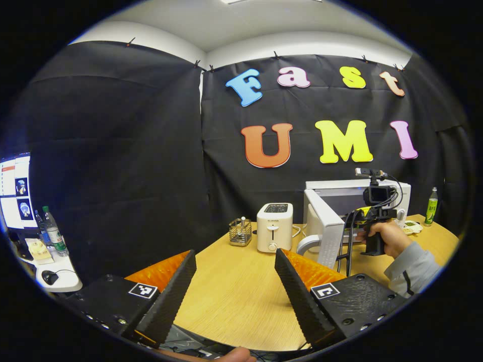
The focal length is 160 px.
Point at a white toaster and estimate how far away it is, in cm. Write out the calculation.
Location: (276, 211)
Edge pixels: (257, 227), (292, 227)
Apparent size = 292 - 257 = 35 px
Physical size ≈ 11.5 cm
Distance = focal length · physical size / apparent size = 160 · 11.5 / 35 = 52.6 cm
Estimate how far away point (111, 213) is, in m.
0.532
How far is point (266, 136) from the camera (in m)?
0.900
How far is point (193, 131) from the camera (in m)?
0.911
